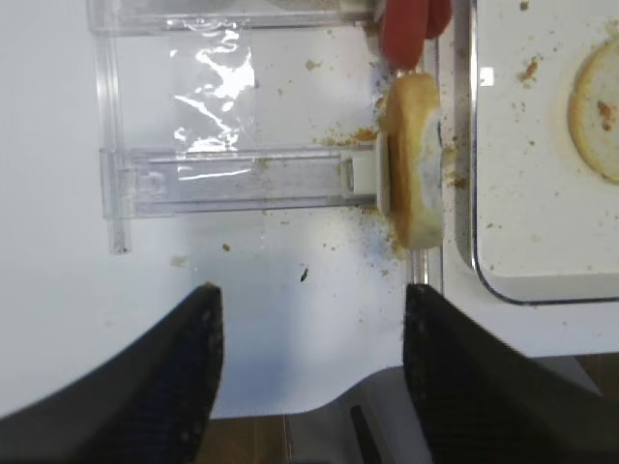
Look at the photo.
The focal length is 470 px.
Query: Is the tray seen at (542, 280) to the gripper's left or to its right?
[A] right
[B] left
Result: [A] right
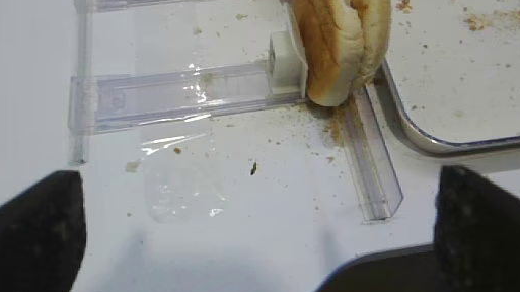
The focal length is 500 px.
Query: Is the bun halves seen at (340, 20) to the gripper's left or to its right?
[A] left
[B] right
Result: [B] right
